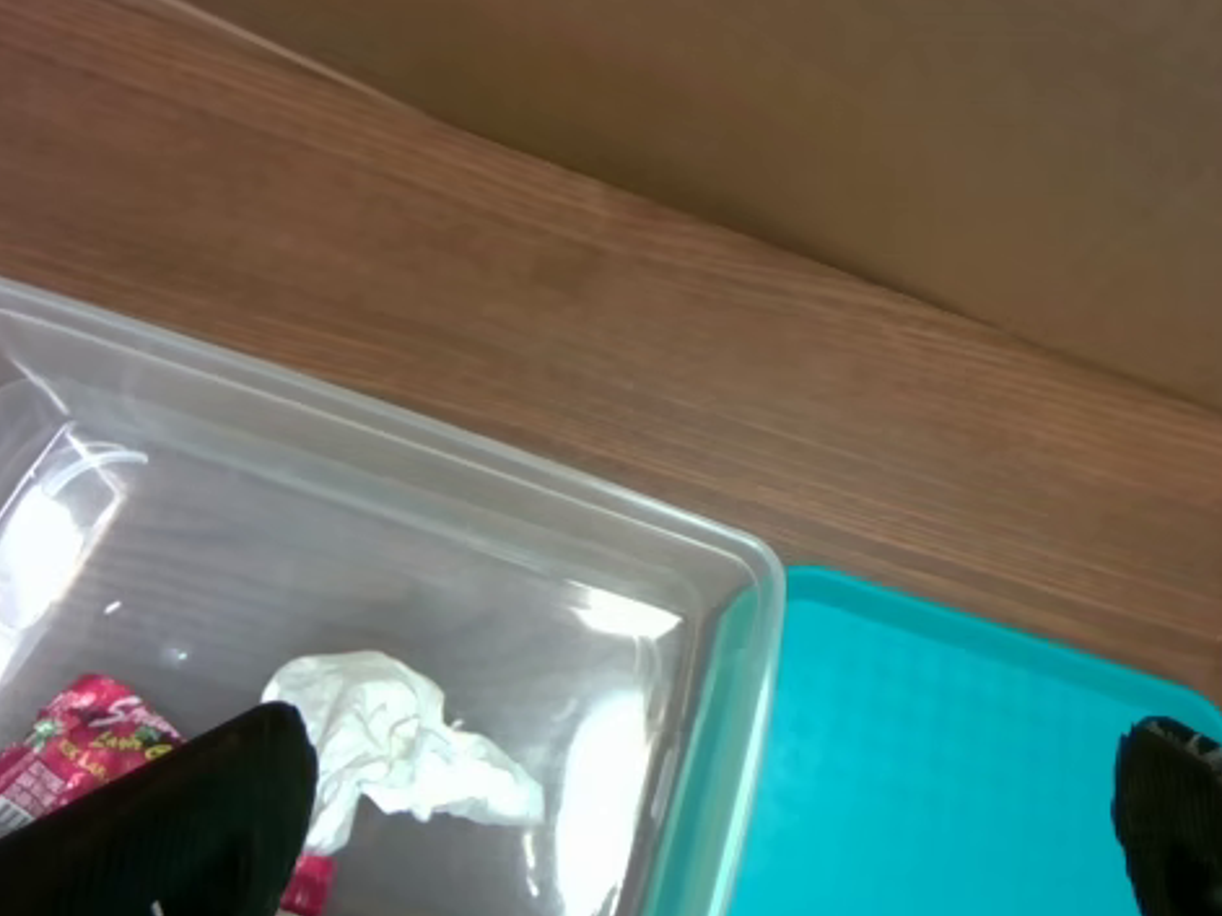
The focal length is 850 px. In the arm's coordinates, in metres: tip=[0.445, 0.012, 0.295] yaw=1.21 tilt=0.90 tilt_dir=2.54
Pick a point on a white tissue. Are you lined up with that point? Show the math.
White tissue: at (395, 759)
Spot straight below the gripper: (518, 798)
Error right in the image ≈ -0.048 m
Error up in the image ≈ 0.012 m
Image right, in the arm's axes = (cos(yaw), sin(yaw)) = (cos(1.21), sin(1.21)) = (0.353, 0.936)
Image up, in the arm's axes = (-sin(yaw), cos(yaw)) = (-0.936, 0.353)
Move = error right × image right + error up × image up = -0.048 × (0.353, 0.936) + 0.012 × (-0.936, 0.353) = (-0.028, -0.041) m
Target = tip + move = (0.445, 0.012) + (-0.028, -0.041) = (0.417, -0.029) m
Length of the move = √((-0.028)² + (-0.041)²) = 0.050 m
Lined up (within 0.02 m)? 0.050 ≥ 0.02, so no
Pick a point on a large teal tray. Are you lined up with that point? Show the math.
Large teal tray: at (950, 725)
Spot straight below the gripper: (518, 798)
Error right in the image ≈ 0.212 m
Error up in the image ≈ 0.037 m
Image right, in the arm's axes = (cos(yaw), sin(yaw)) = (cos(1.21), sin(1.21)) = (0.353, 0.936)
Image up, in the arm's axes = (-sin(yaw), cos(yaw)) = (-0.936, 0.353)
Move = error right × image right + error up × image up = 0.212 × (0.353, 0.936) + 0.037 × (-0.936, 0.353) = (0.040, 0.211) m
Target = tip + move = (0.445, 0.012) + (0.040, 0.211) = (0.485, 0.223) m
Length of the move = √(0.040² + 0.211²) = 0.215 m
Lined up (within 0.02 m)? 0.215 ≥ 0.02, so no
